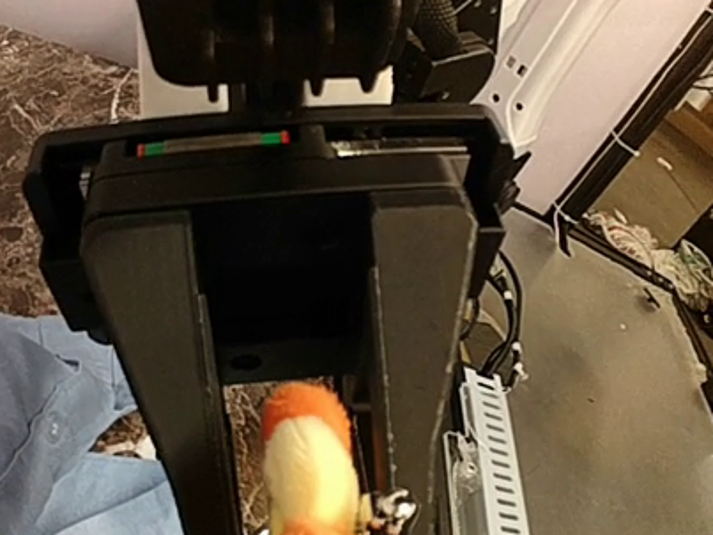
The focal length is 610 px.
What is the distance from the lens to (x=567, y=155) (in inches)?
29.00

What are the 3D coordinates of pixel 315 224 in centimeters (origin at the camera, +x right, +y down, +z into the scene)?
(-0.7, -0.8, 11.1)

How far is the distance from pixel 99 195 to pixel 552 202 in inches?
29.49

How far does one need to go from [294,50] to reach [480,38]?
170 millimetres

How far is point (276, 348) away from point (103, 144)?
0.06 m

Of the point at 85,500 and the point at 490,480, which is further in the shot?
the point at 490,480

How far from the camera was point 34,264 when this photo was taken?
0.35 m

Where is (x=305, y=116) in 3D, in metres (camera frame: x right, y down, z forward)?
(-0.010, -0.030, 0.119)

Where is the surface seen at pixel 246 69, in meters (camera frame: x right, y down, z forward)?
(-0.015, -0.027, 0.080)

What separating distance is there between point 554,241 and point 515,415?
1.142 feet

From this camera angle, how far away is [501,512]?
0.39 metres

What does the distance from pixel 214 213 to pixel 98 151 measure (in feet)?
0.10

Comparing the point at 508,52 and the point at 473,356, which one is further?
the point at 473,356

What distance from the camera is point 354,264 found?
0.13 metres

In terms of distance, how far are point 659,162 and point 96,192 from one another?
5177mm

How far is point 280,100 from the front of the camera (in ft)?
0.40

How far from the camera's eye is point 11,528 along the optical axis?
167mm

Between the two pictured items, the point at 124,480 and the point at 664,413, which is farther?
the point at 664,413

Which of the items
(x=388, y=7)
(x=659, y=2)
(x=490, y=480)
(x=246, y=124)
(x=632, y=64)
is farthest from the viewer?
(x=632, y=64)

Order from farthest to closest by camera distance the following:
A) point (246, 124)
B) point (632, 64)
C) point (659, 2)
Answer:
point (632, 64)
point (659, 2)
point (246, 124)

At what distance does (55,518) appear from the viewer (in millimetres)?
241

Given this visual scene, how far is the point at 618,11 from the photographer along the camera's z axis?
61.7 centimetres

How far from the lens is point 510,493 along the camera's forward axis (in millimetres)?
412
